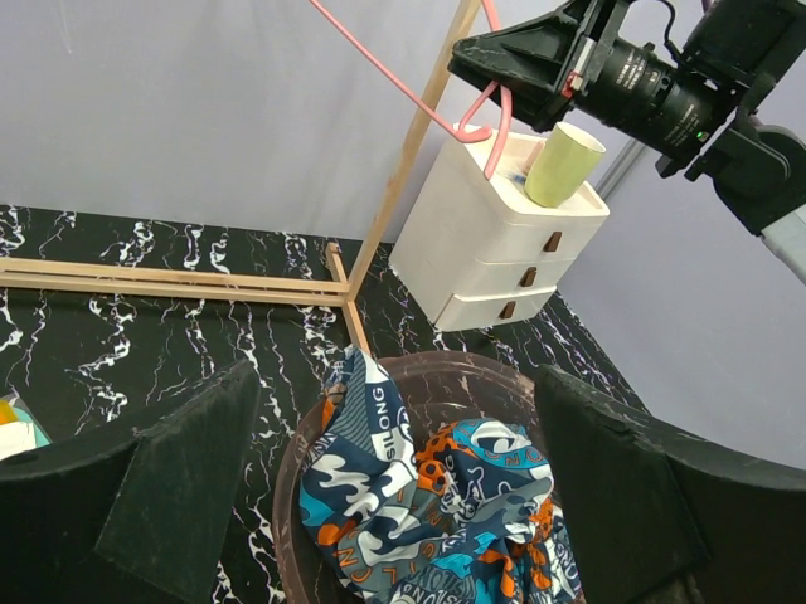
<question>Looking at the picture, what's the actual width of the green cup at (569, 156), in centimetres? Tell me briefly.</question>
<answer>The green cup at (569, 156) is approximately 7.8 cm in width.</answer>
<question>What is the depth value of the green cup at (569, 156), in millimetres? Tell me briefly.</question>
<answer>The green cup at (569, 156) appears at a camera distance of 708 mm.</answer>
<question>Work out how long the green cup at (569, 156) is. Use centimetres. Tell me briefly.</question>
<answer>The maximum extent of the green cup at (569, 156) is roughly 12.6 cm.</answer>
